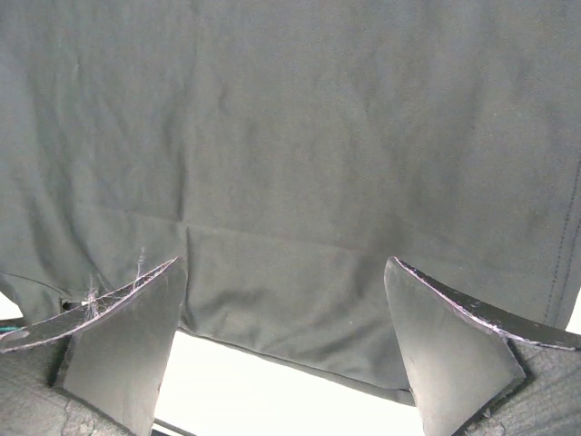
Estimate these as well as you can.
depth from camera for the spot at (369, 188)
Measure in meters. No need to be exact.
Somewhere near 0.24 meters.
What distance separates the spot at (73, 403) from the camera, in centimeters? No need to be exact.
7 centimeters from the camera.
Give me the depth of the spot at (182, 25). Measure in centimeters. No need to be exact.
I'd say 27 centimeters.
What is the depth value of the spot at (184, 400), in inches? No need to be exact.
Somewhere near 13 inches.
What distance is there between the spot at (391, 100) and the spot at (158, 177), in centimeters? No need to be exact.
Close to 19 centimeters.
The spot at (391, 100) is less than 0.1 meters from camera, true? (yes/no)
no
